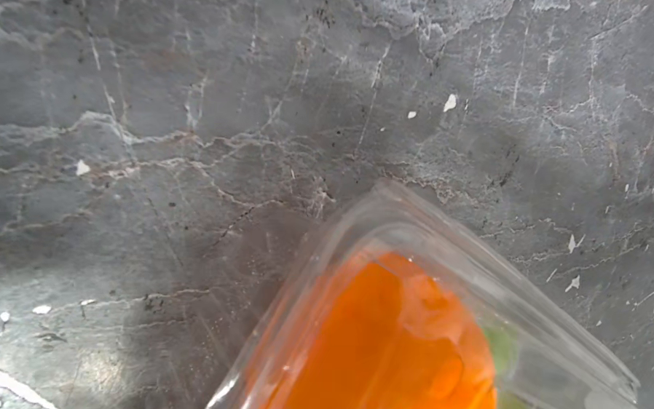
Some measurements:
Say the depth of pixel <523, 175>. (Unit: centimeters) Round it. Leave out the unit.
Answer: 19
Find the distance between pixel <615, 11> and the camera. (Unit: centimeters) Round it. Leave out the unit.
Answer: 19
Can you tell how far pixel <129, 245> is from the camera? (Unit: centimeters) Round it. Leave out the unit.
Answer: 13
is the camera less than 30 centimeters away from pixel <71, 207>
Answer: Yes
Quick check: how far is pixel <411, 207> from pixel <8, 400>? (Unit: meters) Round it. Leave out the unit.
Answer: 0.13
